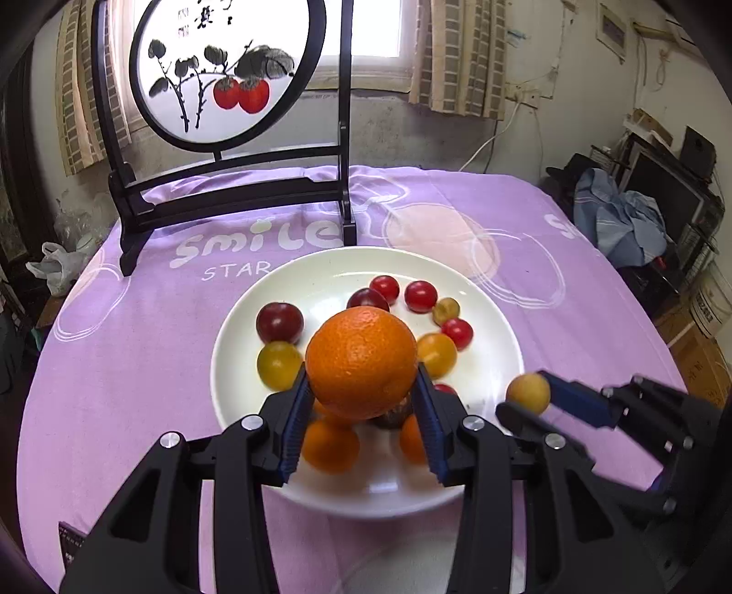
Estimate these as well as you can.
**Set the gripper width for the orange at [362, 355]: how wide is it (inches)?**
1.6 in

**Is the orange at [362, 355] nearer to the camera than the white plate at [382, 485], or the other way round?**
the orange

